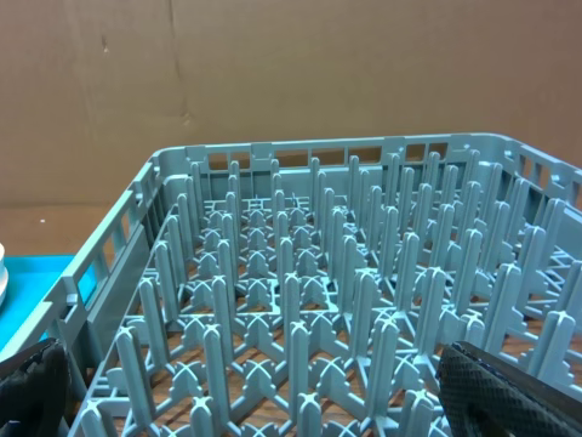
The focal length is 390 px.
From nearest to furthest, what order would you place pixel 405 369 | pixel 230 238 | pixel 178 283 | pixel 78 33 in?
pixel 405 369 < pixel 178 283 < pixel 230 238 < pixel 78 33

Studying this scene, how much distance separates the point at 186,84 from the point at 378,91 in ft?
0.89

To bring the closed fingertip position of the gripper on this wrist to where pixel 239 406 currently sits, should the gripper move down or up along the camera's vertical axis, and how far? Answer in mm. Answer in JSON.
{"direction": "down", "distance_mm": 97}

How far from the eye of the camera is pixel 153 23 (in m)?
0.51

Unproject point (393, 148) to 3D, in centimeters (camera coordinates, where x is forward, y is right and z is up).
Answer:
(56.7, 14.2, 9.8)

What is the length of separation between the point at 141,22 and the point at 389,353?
1.674ft

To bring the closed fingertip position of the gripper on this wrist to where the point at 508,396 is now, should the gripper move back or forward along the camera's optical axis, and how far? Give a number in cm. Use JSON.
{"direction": "back", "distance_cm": 2.0}

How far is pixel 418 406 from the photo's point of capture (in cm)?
18.4

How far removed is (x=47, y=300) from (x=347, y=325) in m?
0.23

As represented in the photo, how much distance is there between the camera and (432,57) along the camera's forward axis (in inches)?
21.54

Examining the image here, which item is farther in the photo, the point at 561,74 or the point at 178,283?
the point at 561,74

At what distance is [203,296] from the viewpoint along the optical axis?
373 millimetres

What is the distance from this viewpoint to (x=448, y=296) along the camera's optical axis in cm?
39.7

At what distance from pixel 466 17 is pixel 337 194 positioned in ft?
0.92

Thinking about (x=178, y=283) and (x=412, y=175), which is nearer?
(x=178, y=283)

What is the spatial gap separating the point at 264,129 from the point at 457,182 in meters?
0.29

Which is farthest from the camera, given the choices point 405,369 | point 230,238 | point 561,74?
point 561,74

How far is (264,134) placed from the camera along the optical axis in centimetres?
58.2

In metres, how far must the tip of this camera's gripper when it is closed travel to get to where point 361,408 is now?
0.21

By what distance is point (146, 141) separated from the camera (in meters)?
0.58

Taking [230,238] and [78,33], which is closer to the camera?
[230,238]

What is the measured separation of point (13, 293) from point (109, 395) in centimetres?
20.8

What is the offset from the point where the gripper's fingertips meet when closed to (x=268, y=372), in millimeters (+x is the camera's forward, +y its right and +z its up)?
(200, -8, -81)

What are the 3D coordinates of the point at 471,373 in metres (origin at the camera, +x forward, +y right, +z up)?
(0.087, 0.038, -0.033)

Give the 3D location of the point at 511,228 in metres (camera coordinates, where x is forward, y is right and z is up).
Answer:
(0.500, 0.264, -0.012)

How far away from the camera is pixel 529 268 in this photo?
0.41 m

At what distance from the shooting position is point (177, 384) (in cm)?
27.3
